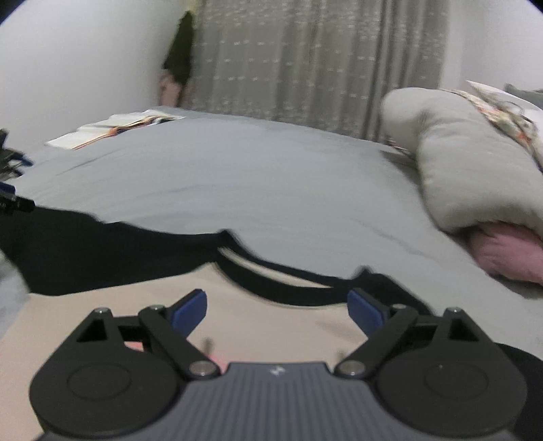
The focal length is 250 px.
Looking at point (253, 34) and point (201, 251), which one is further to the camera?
point (253, 34)

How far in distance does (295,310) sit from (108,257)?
192 millimetres

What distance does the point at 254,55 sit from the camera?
6.088 ft

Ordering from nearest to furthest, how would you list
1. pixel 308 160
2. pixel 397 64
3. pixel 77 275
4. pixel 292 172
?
pixel 77 275 < pixel 292 172 < pixel 308 160 < pixel 397 64

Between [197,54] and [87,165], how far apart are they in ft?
7.13

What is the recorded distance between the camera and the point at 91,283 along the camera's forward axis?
183 millimetres

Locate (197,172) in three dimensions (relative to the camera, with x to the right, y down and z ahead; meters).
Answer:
(-0.153, -0.119, 0.465)

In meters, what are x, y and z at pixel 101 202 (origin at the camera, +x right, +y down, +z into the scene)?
(-0.275, -0.049, 0.326)

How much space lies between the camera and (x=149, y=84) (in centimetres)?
181.6

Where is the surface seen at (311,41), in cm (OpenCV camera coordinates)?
(29.4, -164.2, 168.1)

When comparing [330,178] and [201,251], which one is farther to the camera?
[330,178]

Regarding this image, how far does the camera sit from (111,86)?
142.3cm

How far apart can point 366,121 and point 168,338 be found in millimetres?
2269

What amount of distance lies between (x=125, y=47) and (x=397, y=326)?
92.18 inches

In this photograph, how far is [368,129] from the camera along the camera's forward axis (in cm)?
196.5

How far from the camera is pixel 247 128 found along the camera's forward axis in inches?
37.09

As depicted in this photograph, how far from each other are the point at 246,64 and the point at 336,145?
1.65 m

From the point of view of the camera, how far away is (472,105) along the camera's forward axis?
0.42m

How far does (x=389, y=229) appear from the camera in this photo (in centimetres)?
37.0

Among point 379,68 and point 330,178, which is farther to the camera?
point 379,68

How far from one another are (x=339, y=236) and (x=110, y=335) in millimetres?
300

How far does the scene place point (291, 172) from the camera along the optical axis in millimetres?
527

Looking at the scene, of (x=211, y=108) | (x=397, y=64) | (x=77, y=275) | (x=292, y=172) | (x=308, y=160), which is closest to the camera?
(x=77, y=275)
